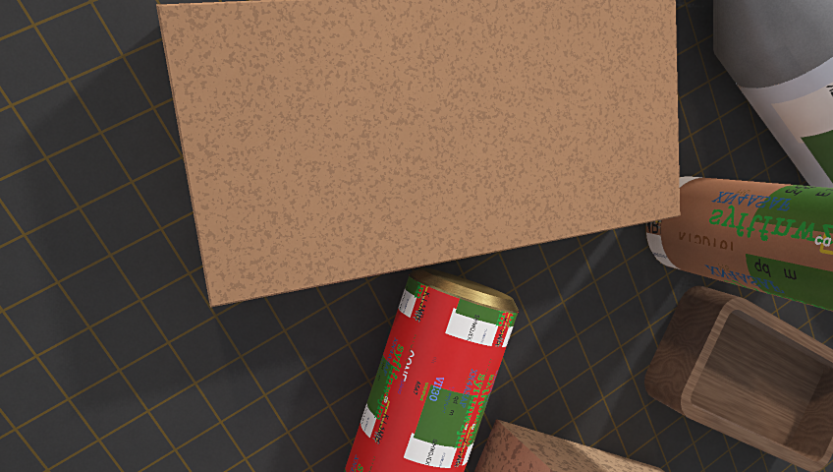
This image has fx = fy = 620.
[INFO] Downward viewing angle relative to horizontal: 68°
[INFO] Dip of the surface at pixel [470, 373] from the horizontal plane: 3°
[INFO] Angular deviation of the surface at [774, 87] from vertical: 13°
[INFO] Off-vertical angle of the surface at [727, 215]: 0°
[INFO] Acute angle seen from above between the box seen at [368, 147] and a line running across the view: 6°
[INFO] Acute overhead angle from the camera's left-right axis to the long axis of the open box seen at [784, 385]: 27°
